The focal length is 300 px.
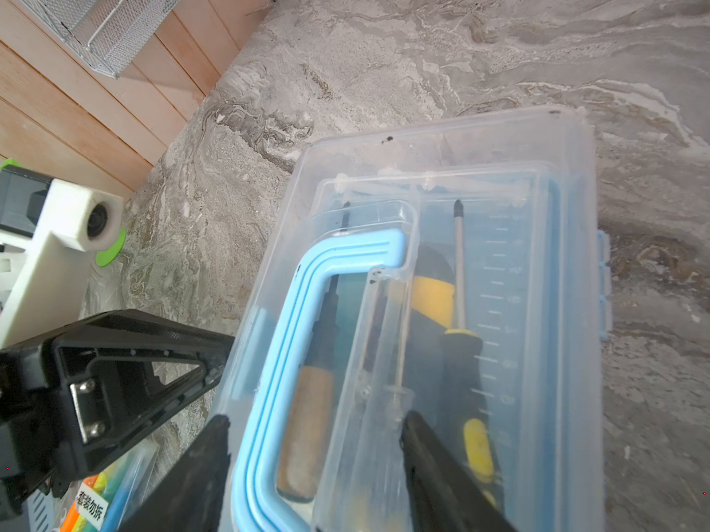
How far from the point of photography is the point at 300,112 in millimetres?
411

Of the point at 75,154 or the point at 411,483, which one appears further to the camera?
the point at 75,154

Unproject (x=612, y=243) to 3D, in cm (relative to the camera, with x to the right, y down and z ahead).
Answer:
(16.8, -1.4, 22.3)

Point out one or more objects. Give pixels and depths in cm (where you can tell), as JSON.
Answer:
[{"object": "yellow-and-black screwdriver", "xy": [460, 359]}, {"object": "blue handle", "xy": [323, 257], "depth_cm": 13.9}, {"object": "clear lid", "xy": [507, 184]}]

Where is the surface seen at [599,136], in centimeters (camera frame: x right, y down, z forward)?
(18.4, -9.3, 25.5)

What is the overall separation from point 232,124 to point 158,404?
1.473ft

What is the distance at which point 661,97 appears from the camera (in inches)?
9.90

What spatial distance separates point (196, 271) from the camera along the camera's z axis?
0.360 meters

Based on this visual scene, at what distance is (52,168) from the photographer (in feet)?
1.512

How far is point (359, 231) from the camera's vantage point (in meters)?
0.144

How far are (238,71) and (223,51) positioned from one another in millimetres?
141

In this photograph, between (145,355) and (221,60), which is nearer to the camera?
(145,355)

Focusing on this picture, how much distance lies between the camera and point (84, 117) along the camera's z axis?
1.542 ft

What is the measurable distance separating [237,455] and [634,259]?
257mm

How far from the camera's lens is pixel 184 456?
0.070m

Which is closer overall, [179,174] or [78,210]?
[78,210]

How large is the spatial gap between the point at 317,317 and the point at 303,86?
1.339 feet

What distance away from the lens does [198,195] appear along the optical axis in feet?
1.398
